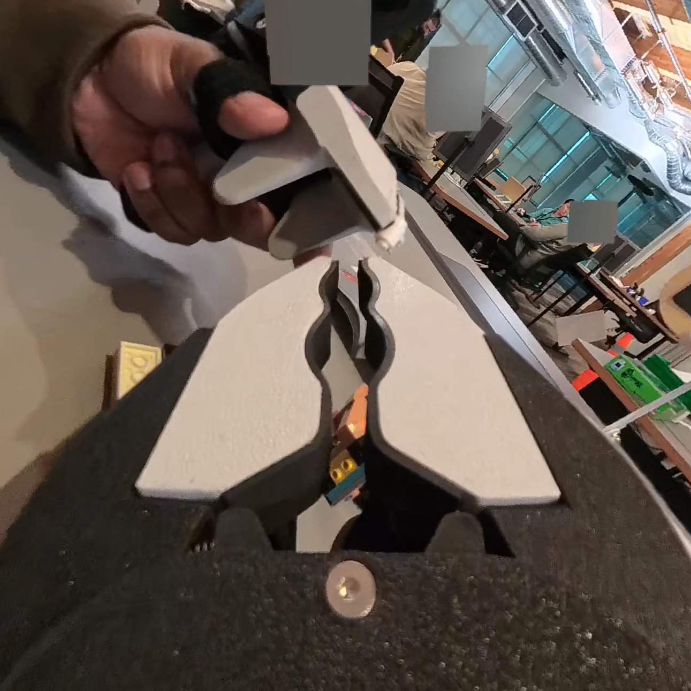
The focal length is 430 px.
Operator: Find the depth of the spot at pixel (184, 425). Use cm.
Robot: 8
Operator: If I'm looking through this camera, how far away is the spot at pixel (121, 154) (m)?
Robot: 0.20
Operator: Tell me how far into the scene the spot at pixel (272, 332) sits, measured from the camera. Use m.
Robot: 0.10
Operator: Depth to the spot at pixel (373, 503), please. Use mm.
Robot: 215
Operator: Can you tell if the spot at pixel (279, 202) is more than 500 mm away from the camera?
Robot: no
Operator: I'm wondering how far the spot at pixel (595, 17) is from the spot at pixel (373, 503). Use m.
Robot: 6.30
